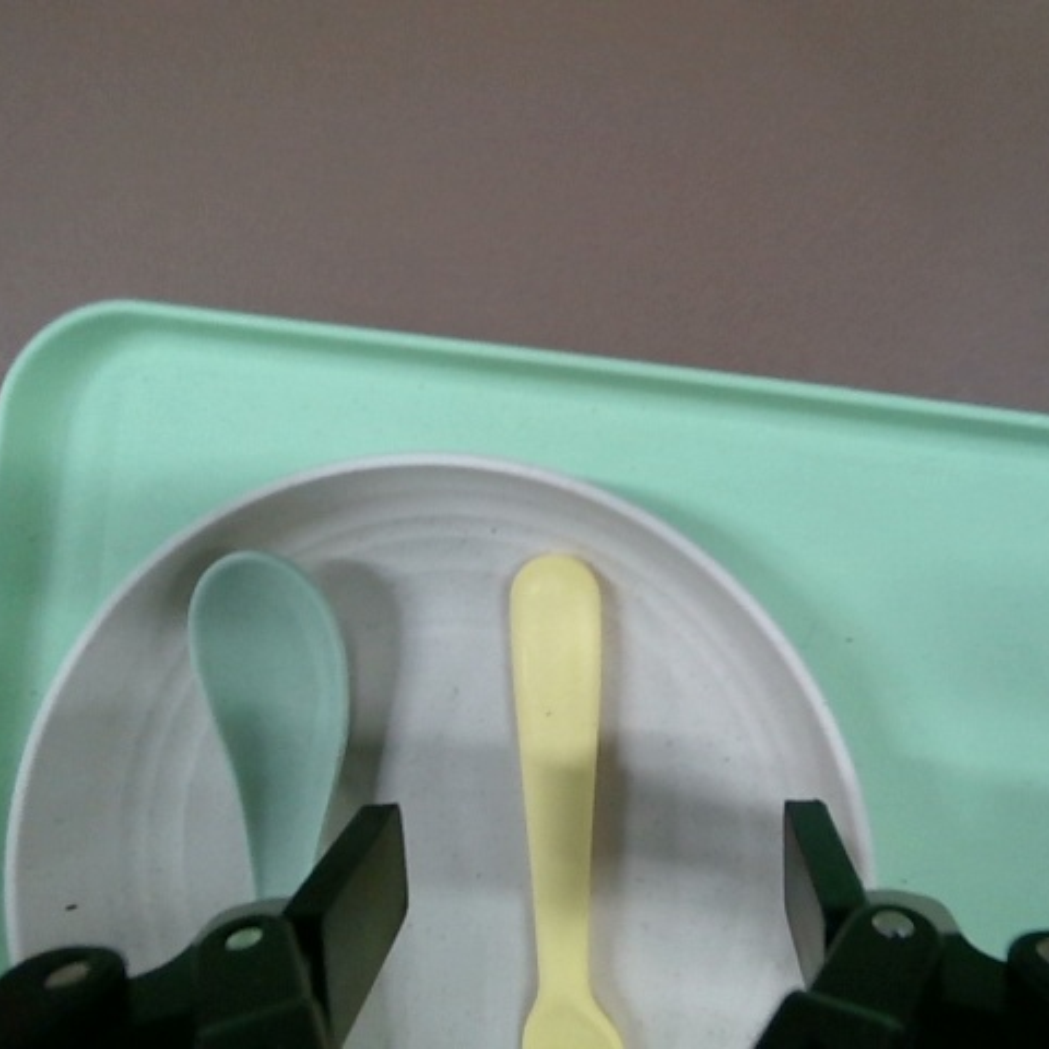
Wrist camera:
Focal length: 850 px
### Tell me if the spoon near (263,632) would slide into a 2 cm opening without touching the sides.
No.

